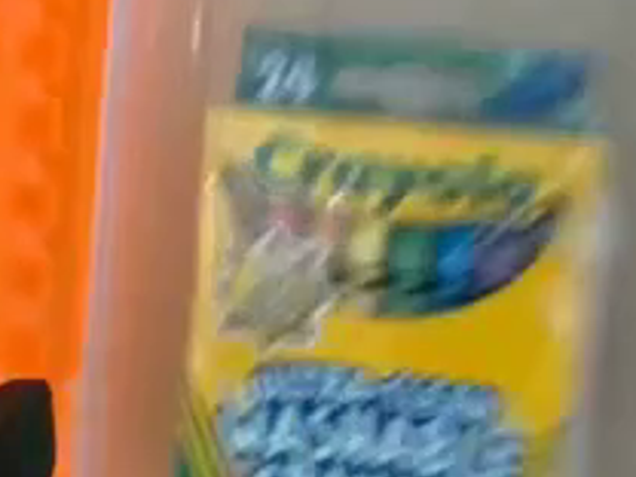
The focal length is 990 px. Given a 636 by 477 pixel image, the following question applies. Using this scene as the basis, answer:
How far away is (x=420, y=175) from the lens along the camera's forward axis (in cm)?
17.6

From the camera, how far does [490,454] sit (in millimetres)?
173

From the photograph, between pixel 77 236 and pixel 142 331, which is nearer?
pixel 142 331

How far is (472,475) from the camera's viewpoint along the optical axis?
17.3 centimetres

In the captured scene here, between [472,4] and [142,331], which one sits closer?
[142,331]

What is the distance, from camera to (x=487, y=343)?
173mm

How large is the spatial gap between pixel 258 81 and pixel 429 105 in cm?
3.6

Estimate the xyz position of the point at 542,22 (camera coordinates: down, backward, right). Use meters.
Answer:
(-0.045, -0.209, 0.047)

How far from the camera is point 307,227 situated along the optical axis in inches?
7.01

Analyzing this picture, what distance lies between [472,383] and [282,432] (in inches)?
1.38

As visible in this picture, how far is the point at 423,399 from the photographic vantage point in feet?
0.572

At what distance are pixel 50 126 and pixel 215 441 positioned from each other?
87mm

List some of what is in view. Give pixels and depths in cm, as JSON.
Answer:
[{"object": "green-yellow crayon box", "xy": [392, 362], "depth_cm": 17.5}]

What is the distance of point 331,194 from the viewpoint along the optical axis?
0.178 meters

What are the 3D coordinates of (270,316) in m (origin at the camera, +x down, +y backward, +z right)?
(0.014, -0.178, -0.009)

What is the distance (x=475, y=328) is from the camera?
173 millimetres

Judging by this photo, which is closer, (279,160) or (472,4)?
(279,160)

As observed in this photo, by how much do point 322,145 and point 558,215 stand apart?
0.043m
